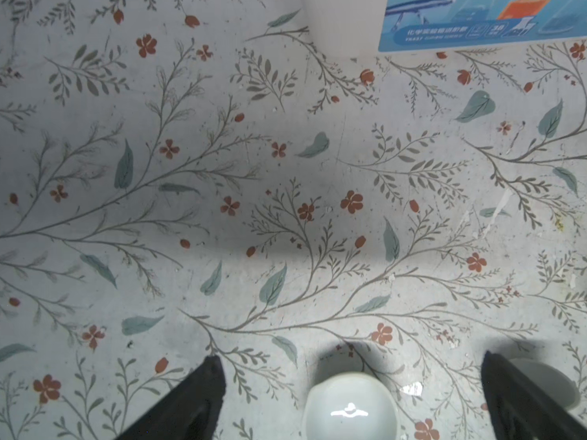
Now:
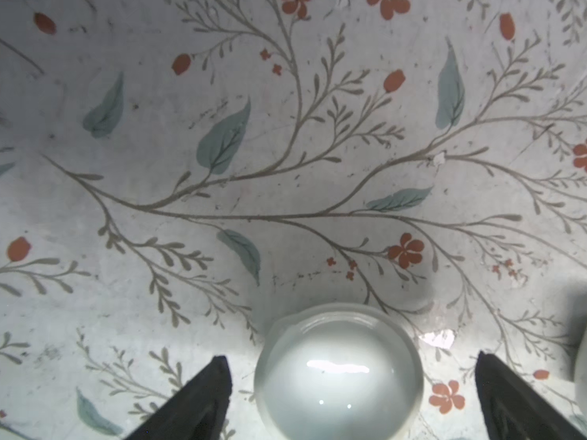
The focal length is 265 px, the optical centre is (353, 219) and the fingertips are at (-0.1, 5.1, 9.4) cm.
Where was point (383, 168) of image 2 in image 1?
[361, 288]
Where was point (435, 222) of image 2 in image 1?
[396, 314]
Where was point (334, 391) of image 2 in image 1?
[349, 432]
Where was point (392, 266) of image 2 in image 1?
[375, 344]
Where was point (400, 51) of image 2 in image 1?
[361, 226]
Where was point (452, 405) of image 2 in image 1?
[431, 438]
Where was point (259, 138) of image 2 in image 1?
[292, 282]
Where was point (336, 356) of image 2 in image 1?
[348, 407]
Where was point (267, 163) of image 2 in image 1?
[297, 295]
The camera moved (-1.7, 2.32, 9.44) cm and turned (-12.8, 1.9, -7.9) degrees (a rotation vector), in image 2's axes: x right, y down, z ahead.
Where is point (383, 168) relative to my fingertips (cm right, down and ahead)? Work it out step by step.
Match in image 1: (361, 288)
Lens distortion: small, but non-square pixels can throw off triangulation
Depth ≈ 11.2 cm
Right of the camera ≈ 1.2 cm
Down from the camera ≈ -2.0 cm
Offset = (right, down, depth) − fingertips = (1.2, -2.0, 11.2) − (-0.1, 5.1, 9.4) = (1.3, -7.1, 1.8) cm
Between the fingers? no
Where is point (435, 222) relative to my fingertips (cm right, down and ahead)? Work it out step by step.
Match in image 1: (396, 314)
Lens distortion: small
With the camera's turn undone = (396, 314) rotated by (12.8, -1.9, 7.9) degrees = (376, 255)
Parallax in x = 376 − 435 = -59 px
Pixels from centre = 376 − 353 = 23 px
Depth = (focal length × move right − pixels from centre × move ahead) / parallax = (265 × (-1.7) − 23 × 9.44) / (-59) = (-450.5 − 217.12) / (-59) = -667.62 / (-59) = 11.3 cm
Right of the camera = (x − centre x) × depth / focal length = (435 − 353) × 11.3 / 265 = 3.5 cm
Down from the camera = (y − centre y) × depth / focal length = (222 − 219) × 11.3 / 265 = 0.1 cm
Offset = (right, down, depth) − fingertips = (3.5, 0.1, 11.3) − (-0.1, 5.1, 9.4) = (3.6, -5.0, 1.9) cm
Between the fingers? no
